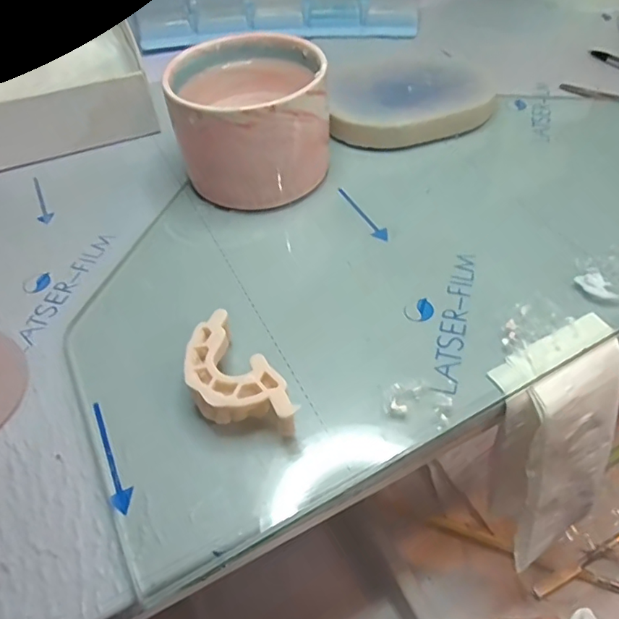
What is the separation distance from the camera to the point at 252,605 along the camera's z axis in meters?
0.299

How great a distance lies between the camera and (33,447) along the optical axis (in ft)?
0.650

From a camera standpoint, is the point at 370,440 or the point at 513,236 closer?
the point at 370,440

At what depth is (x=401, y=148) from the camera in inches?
11.83

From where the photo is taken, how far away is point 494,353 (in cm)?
20.7

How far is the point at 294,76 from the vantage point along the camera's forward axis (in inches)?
11.35

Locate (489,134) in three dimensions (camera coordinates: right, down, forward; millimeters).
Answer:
(107, -104, 306)

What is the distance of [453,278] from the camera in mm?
236

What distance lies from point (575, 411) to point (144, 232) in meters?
0.222

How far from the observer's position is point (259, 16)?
1.382 feet

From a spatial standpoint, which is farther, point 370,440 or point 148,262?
point 148,262

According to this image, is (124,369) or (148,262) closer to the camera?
(124,369)

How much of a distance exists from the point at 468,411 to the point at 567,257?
96 mm

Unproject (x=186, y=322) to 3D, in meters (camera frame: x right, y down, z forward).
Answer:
(-0.055, 0.006, 0.231)

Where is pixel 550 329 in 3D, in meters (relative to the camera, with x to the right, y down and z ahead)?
(0.099, 0.008, 0.210)

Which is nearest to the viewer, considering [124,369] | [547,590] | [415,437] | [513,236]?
[415,437]

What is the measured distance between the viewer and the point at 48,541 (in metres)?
0.176

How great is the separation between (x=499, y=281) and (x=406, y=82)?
164 millimetres

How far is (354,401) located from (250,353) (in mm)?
49

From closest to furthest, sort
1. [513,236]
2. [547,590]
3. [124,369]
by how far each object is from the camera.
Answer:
[124,369]
[513,236]
[547,590]

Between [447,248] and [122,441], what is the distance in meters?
0.169

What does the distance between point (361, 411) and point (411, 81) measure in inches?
9.10

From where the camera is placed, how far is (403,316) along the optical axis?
224mm
